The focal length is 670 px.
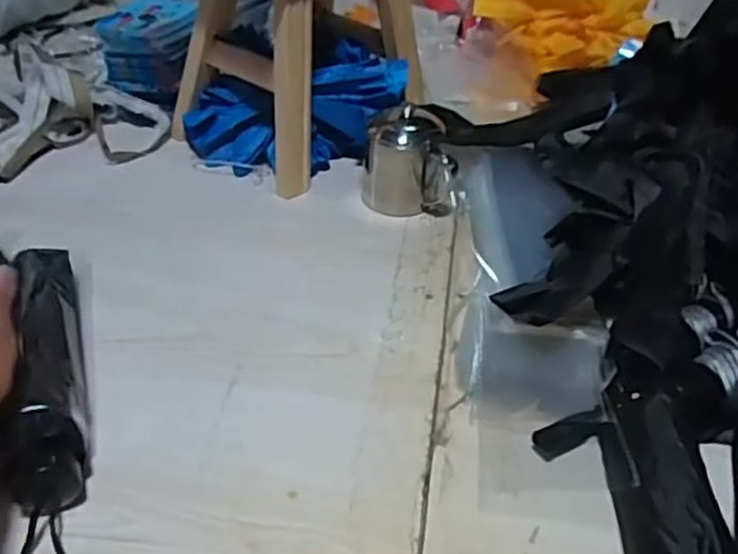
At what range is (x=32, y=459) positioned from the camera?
1.293 feet

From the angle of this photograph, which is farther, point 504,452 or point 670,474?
point 504,452

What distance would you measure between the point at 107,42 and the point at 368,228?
1.258ft

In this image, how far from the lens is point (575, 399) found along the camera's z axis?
514 mm

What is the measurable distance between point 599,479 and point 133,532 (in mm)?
311

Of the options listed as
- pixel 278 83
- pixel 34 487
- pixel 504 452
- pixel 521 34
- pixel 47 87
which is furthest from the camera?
pixel 521 34

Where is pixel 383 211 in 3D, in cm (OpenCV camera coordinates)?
(1.4, -6.8, 72.2)

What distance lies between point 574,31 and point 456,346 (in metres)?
0.60

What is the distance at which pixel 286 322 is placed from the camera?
1.852 feet

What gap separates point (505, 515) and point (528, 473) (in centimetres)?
4.0

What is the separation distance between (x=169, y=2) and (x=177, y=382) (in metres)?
0.55

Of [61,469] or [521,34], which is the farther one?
[521,34]

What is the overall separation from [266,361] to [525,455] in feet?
0.68

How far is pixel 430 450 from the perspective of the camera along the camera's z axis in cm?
47.1

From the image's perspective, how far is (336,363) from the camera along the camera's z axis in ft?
1.74

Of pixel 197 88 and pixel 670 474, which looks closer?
pixel 670 474

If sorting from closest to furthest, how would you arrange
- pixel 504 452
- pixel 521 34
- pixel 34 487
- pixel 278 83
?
1. pixel 34 487
2. pixel 504 452
3. pixel 278 83
4. pixel 521 34

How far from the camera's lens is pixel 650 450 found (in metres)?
0.43

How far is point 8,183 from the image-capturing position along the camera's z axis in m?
0.70

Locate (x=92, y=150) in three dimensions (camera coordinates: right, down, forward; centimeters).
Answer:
(-32.3, -14.7, 77.7)

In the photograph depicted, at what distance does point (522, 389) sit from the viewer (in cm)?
52.5

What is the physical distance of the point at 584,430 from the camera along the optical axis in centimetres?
49.1

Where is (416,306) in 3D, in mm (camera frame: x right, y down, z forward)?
(41, 27, 596)
